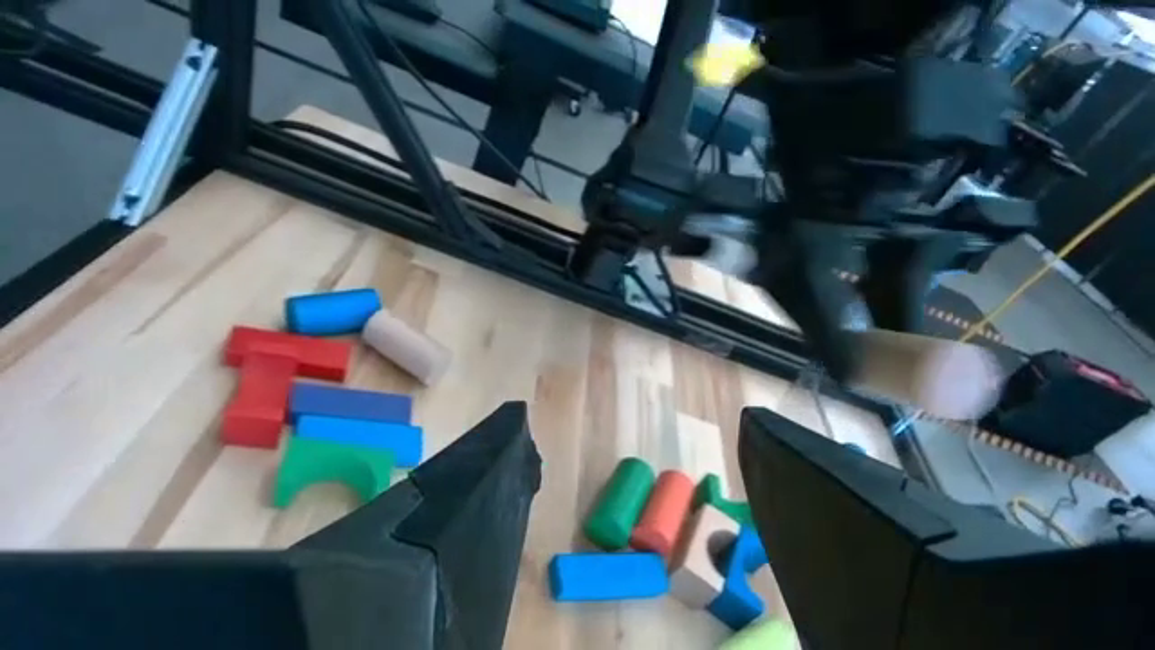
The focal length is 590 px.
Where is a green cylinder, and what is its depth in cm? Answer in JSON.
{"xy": [619, 506], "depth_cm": 39.0}
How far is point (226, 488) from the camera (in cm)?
32.3
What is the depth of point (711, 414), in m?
0.549
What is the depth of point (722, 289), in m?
0.723
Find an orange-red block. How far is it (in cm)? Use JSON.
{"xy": [668, 506], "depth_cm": 40.4}
